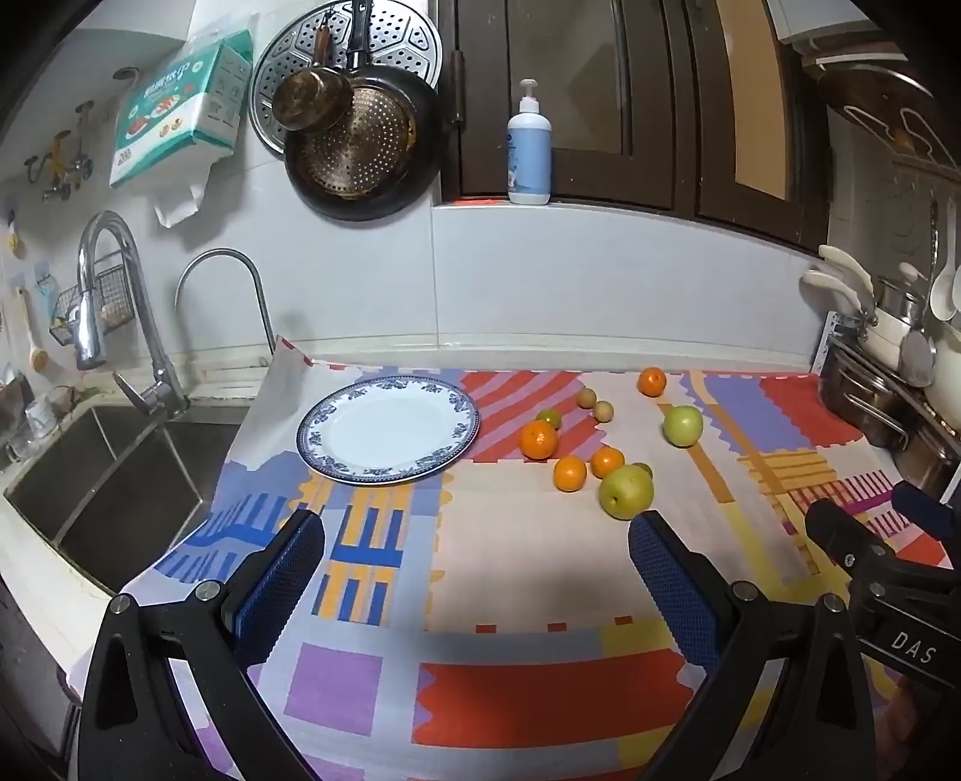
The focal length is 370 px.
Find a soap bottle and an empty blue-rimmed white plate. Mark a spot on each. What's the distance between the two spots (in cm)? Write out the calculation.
Soap bottle: pixel (528, 151), depth ≈ 39.3 cm
Empty blue-rimmed white plate: pixel (387, 430), depth ≈ 43.1 cm
Offset in the image plane ≈ 40.1 cm
Depth offset = 43.1 - 39.3 = 3.8 cm
Straight-line distance = sqrt(offset in the image plane^2 + depth offset^2) = sqrt(40.1^2 + 3.8^2) = 40.3 cm
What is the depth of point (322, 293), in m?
0.504
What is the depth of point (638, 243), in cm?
44.5
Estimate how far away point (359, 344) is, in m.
0.543
